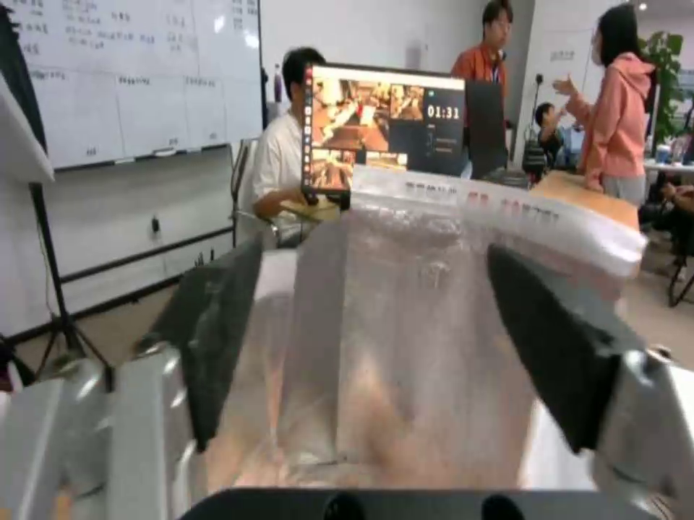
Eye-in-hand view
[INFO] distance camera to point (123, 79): 2.365m.
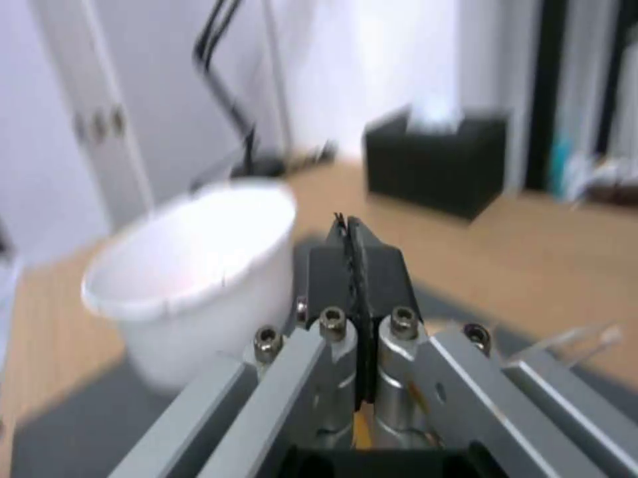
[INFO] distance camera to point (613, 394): 0.246m.
